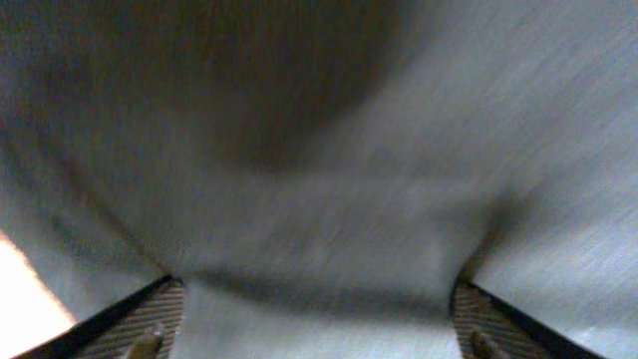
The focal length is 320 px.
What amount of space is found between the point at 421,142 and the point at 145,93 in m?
0.06

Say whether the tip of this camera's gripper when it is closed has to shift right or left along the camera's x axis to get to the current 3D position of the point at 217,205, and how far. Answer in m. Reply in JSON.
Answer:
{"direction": "left", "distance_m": 0.025}

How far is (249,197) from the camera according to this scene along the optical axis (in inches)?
3.11

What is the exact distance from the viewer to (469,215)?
0.264 feet

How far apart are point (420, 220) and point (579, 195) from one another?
37 mm

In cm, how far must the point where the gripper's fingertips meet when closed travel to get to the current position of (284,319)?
2.4

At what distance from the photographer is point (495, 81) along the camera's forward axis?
60 millimetres

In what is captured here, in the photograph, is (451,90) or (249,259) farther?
(249,259)

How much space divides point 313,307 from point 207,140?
0.07 meters

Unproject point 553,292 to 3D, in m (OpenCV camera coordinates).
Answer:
(0.072, 0.035, 0.099)

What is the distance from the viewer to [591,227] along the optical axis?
0.269ft

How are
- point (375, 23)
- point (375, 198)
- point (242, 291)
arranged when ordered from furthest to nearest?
point (242, 291) → point (375, 198) → point (375, 23)

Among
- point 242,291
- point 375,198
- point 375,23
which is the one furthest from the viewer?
point 242,291

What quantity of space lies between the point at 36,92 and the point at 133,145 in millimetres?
20

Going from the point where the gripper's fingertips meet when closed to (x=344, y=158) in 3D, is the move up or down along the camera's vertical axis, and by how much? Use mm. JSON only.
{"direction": "up", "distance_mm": 39}

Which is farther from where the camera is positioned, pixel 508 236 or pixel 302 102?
pixel 508 236

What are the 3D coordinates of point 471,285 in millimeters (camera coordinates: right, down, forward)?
(41, 29, 89)

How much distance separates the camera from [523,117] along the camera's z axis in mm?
64

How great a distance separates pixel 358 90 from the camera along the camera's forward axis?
62 mm

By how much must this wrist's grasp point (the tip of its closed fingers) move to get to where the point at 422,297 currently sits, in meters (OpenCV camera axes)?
(0.033, 0.003, 0.006)

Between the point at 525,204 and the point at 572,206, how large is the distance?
0.038ft

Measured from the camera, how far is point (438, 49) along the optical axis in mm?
57

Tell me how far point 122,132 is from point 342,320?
8.7 cm

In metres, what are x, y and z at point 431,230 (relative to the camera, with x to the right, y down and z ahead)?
(0.029, 0.013, 0.084)

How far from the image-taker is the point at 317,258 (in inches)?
3.60

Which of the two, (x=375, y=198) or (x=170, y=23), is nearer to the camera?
(x=170, y=23)

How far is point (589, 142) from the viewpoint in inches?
2.66
